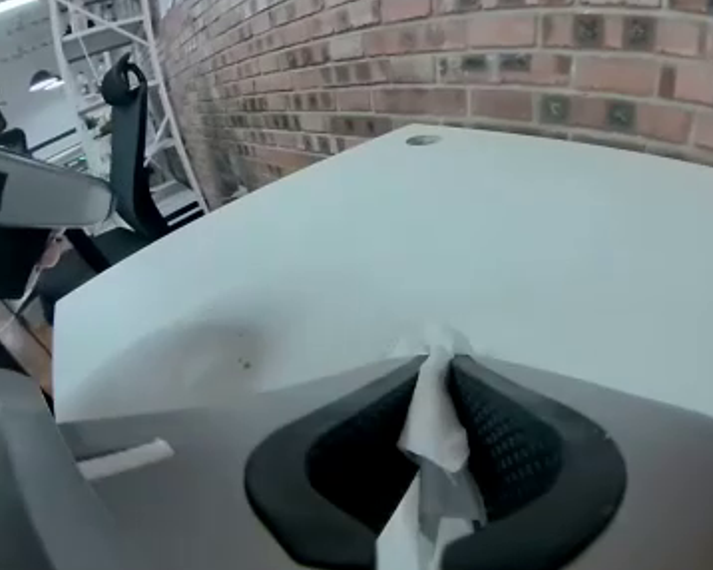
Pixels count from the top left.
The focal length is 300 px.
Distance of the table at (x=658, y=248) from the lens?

15.4 cm.

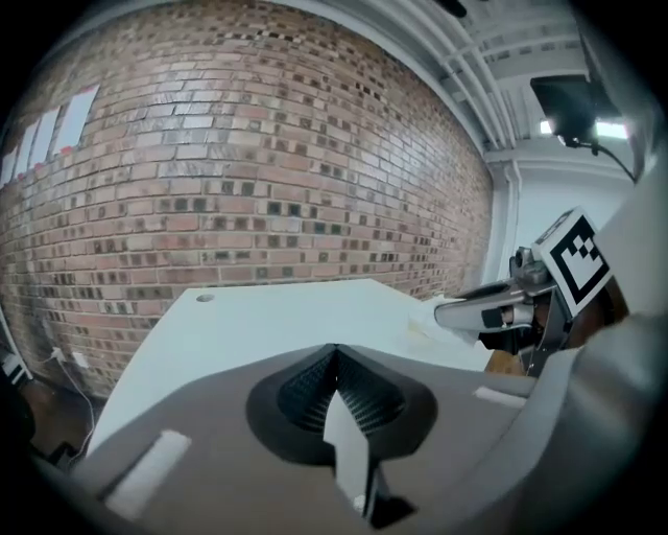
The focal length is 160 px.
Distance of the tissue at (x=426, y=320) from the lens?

17.7 cm.

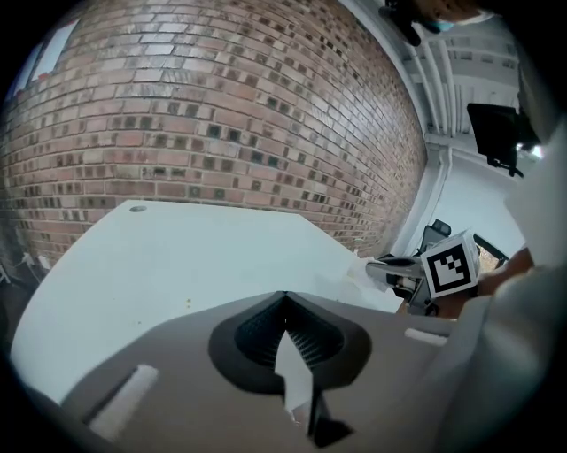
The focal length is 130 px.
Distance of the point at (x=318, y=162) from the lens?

67.1 cm.

